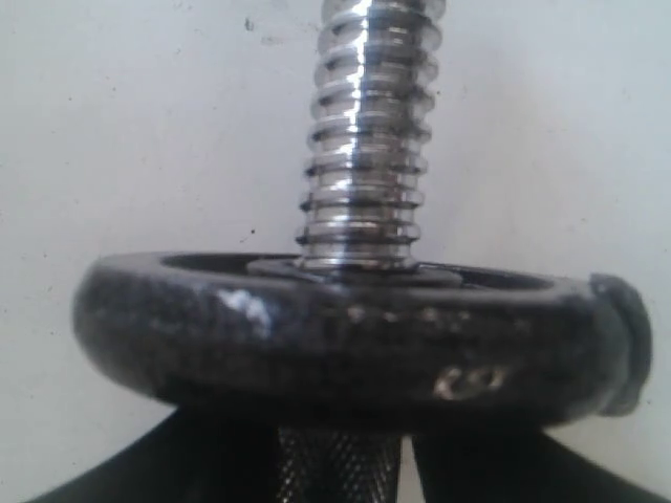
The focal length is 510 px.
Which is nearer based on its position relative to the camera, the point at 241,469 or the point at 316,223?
the point at 241,469

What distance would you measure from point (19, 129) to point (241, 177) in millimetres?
67

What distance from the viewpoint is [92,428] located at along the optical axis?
0.14 metres

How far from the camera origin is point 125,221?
0.14 metres

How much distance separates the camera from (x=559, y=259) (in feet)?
0.44

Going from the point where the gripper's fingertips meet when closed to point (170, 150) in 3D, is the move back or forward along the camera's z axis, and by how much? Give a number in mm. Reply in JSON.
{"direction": "forward", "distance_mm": 26}

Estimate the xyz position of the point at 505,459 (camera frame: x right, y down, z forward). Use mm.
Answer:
(22, 30, 67)

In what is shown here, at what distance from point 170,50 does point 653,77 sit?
5.14 inches

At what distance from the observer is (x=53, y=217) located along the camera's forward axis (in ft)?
0.48

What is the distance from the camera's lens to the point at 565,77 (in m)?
0.14

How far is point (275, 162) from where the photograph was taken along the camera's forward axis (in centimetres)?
14.2

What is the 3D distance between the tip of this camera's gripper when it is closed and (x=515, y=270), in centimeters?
5.2

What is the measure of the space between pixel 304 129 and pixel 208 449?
0.09 meters

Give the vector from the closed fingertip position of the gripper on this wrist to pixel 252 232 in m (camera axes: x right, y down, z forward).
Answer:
(-0.024, -0.031, 0.022)

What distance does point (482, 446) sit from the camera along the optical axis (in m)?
0.07

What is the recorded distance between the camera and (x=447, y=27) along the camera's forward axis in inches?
5.58

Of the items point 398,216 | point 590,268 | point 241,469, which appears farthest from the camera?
point 590,268

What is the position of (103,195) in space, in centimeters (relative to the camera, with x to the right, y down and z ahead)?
(-6.5, -0.9, 14.6)

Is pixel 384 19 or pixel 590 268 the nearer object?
pixel 384 19

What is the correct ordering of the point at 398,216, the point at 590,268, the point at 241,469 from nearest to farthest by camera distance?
the point at 241,469
the point at 398,216
the point at 590,268

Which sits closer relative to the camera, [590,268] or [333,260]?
[333,260]

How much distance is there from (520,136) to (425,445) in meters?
0.09

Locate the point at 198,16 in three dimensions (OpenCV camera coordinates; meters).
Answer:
(-0.038, -0.060, 0.148)

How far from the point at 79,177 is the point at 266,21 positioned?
0.07m

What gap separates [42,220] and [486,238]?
123mm

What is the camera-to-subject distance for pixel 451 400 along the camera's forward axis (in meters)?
0.06

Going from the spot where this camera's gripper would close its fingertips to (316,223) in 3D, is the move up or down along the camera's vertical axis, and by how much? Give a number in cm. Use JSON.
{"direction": "up", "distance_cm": 3.3}
